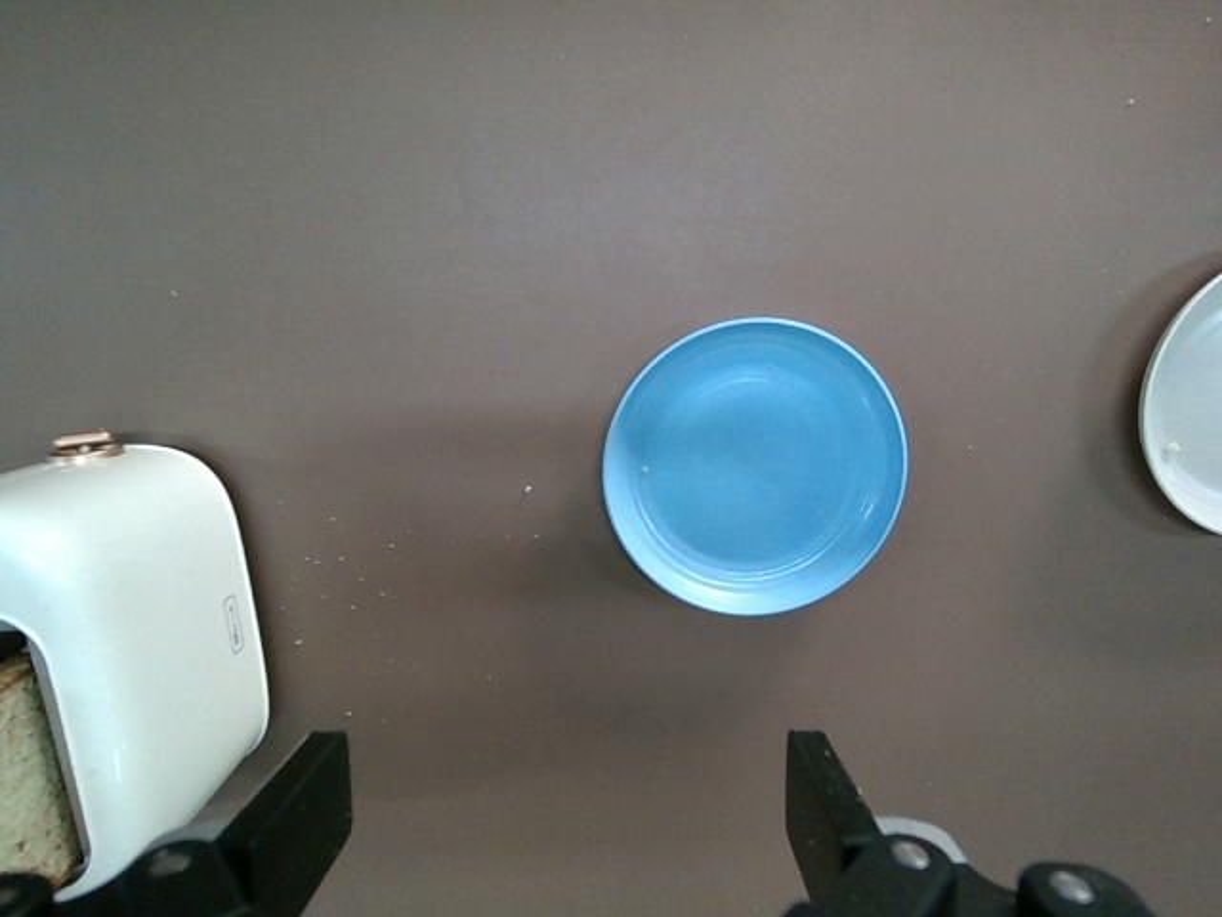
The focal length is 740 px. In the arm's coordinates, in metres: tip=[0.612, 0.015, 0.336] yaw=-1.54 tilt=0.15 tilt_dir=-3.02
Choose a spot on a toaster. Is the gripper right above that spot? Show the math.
Toaster: pixel (125, 581)
Spot straight below the gripper: (594, 439)
Offset right in the picture ≈ -0.240 m
Offset up in the picture ≈ -0.042 m
Picture right, in the arm's axes = (cos(yaw), sin(yaw)) = (cos(-1.54), sin(-1.54)) = (0.031, -1.000)
Picture up, in the arm's axes = (-sin(yaw), cos(yaw)) = (1.000, 0.031)
Move = offset right × picture right + offset up × picture up = -0.240 × (0.031, -1.000) + (-0.042) × (1.000, 0.031) = (-0.049, 0.239) m
Target = tip + move = (0.612, 0.015) + (-0.049, 0.239) = (0.563, 0.254) m
Distance to move = √((-0.049)² + 0.239²) = 0.244 m
Lined up (within 0.02 m)? 0.244 ≥ 0.02, so no
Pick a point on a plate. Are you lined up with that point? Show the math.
Plate: pixel (757, 449)
Spot straight below the gripper: (594, 439)
Offset right in the picture ≈ 0.109 m
Offset up in the picture ≈ -0.008 m
Picture right, in the arm's axes = (cos(yaw), sin(yaw)) = (cos(-1.54), sin(-1.54)) = (0.031, -1.000)
Picture up, in the arm's axes = (-sin(yaw), cos(yaw)) = (1.000, 0.031)
Move = offset right × picture right + offset up × picture up = 0.109 × (0.031, -1.000) + (-0.008) × (1.000, 0.031) = (-0.005, -0.109) m
Target = tip + move = (0.612, 0.015) + (-0.005, -0.109) = (0.607, -0.094) m
Distance to move = √((-0.005)² + (-0.109)²) = 0.109 m
Lined up (within 0.02 m)? 0.109 ≥ 0.02, so no
